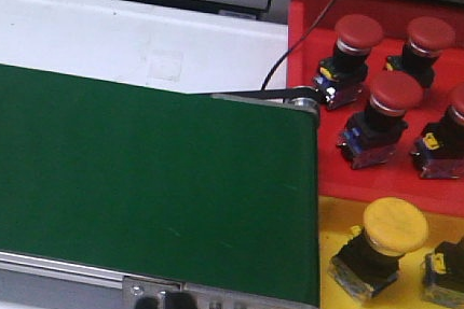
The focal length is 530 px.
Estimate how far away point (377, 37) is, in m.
0.419
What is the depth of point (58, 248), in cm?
30.4
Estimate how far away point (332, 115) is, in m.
0.470
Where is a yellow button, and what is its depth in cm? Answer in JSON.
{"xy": [396, 226], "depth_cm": 31.4}
